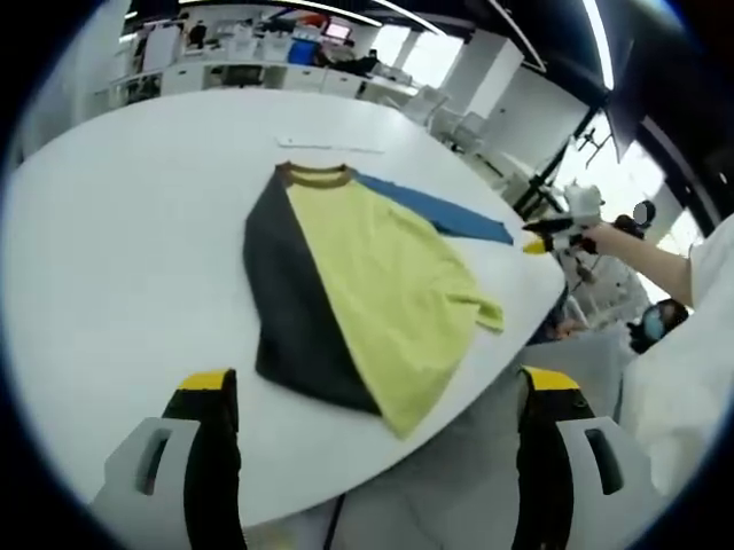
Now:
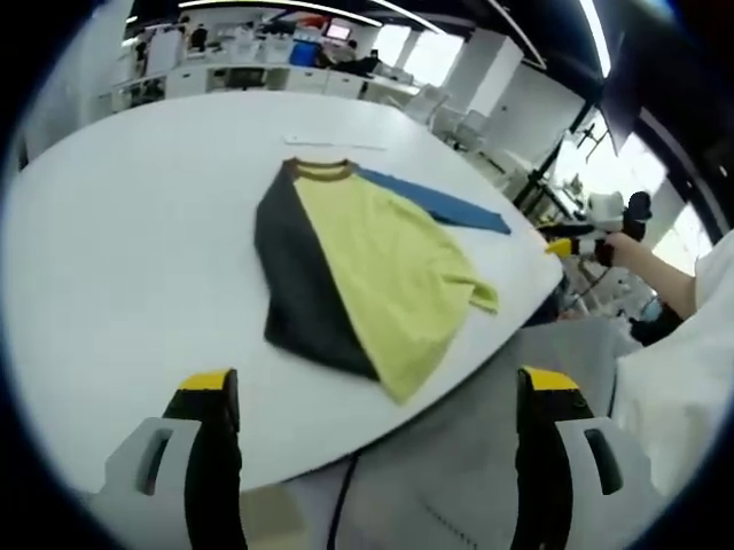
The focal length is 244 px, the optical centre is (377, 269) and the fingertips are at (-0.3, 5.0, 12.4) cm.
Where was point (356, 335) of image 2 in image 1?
[354, 365]
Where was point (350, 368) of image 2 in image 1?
[348, 403]
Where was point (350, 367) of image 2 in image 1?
[348, 403]
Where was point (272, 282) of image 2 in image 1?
[262, 306]
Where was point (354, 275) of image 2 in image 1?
[352, 297]
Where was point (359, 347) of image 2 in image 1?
[358, 379]
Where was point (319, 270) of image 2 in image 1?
[313, 293]
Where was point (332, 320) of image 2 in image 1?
[327, 350]
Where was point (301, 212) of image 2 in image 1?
[294, 224]
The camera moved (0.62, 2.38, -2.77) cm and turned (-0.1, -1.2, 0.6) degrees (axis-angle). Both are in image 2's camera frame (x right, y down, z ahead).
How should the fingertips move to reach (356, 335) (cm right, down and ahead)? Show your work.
Same point in image 1: (354, 365)
Lens distortion: too large to triangulate
Depth ≈ 24.6 cm
Right of the camera ≈ -2.2 cm
Down from the camera ≈ 6.8 cm
Offset = (right, down, depth) − fingertips = (-2.2, 6.8, 24.6) − (-0.3, 5.0, 12.4) = (-1.9, 1.8, 12.2) cm
Between the fingers? no
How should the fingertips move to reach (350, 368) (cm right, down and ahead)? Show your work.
Same point in image 1: (348, 403)
Lens distortion: too large to triangulate
Depth ≈ 22.8 cm
Right of the camera ≈ -2.7 cm
Down from the camera ≈ 9.8 cm
Offset = (right, down, depth) − fingertips = (-2.7, 9.8, 22.8) − (-0.3, 5.0, 12.4) = (-2.4, 4.8, 10.4) cm
Between the fingers? no
